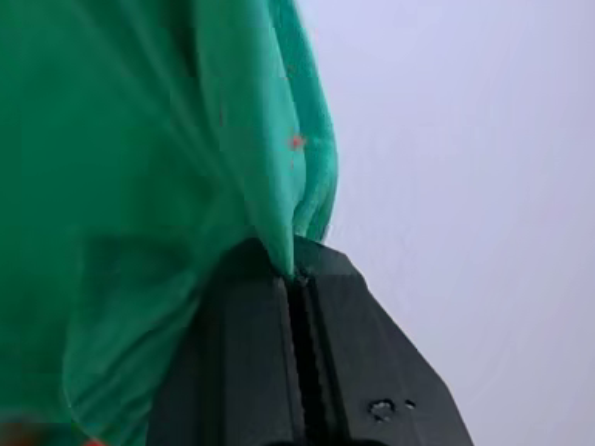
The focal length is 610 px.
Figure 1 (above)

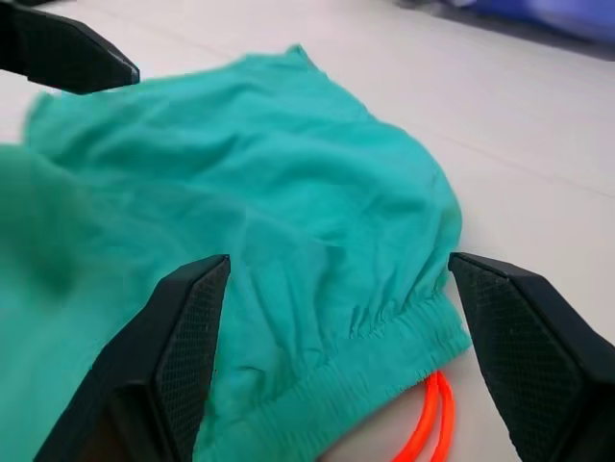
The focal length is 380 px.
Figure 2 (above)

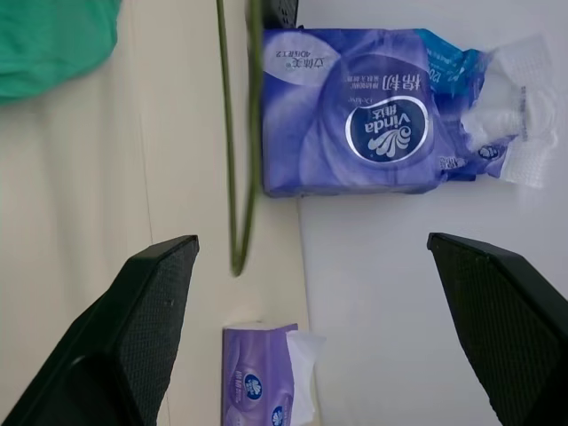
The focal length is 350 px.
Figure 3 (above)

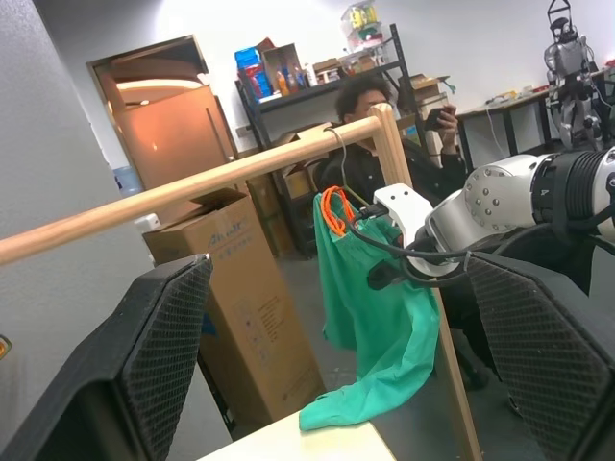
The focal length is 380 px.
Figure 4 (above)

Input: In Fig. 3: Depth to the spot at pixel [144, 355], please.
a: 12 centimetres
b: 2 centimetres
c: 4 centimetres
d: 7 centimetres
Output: d
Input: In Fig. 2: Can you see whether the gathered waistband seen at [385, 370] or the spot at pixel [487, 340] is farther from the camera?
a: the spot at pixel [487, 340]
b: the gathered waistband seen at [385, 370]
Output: b
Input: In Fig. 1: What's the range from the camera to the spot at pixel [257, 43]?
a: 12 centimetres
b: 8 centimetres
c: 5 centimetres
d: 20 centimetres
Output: b
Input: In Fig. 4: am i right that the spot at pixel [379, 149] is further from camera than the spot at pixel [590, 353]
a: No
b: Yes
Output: b
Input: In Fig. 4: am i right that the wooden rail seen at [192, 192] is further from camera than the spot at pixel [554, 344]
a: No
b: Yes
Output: b
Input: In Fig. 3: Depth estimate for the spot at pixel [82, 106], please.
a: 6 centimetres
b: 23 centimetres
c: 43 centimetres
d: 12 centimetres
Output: b
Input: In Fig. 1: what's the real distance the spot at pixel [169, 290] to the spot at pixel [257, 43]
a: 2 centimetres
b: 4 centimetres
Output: b
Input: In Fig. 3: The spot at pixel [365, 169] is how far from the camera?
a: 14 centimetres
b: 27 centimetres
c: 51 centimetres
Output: c
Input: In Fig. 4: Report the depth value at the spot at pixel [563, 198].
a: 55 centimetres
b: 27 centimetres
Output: b
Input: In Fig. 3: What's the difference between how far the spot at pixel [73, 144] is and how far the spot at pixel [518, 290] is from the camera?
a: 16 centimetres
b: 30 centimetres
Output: a
